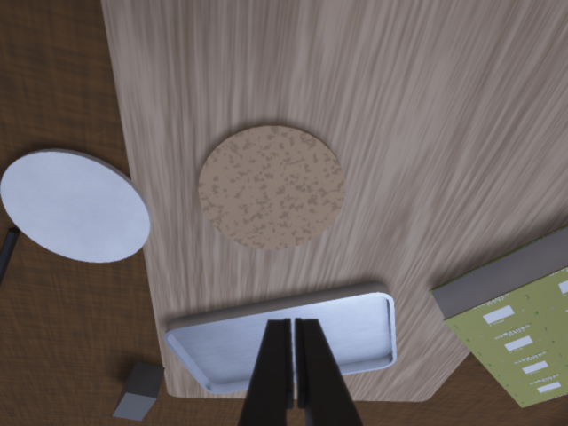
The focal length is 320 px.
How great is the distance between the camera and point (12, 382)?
32.8 centimetres

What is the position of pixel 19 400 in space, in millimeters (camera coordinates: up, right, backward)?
(-208, -293, -351)

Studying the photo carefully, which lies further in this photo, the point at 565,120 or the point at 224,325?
the point at 224,325

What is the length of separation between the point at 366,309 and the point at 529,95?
0.188 m

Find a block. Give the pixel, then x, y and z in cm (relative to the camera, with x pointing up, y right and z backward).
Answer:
[139, 391], at (-16.5, -13.3, -29.2)

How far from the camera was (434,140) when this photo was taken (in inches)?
7.24

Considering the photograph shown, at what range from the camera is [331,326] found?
28.3 cm

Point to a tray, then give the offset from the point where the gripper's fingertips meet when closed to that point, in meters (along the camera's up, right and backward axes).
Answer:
[239, 342], offset (-0.085, -0.044, -0.197)

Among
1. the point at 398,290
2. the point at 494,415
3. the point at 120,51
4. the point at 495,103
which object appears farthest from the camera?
the point at 494,415

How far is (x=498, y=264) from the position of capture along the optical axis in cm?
24.2

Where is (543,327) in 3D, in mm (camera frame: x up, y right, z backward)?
(-90, 206, -251)

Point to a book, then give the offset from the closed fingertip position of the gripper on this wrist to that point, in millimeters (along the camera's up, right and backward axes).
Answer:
(516, 317), offset (-45, 175, -146)

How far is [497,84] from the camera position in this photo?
167 mm

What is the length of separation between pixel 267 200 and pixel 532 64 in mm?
157

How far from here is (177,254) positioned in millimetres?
229

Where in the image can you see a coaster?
[272,186]

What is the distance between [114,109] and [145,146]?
0.077ft

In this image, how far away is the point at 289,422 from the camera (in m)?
0.414

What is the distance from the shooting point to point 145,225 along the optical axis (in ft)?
0.680

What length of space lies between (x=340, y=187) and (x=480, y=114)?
86 millimetres

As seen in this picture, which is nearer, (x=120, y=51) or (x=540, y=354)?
(x=120, y=51)
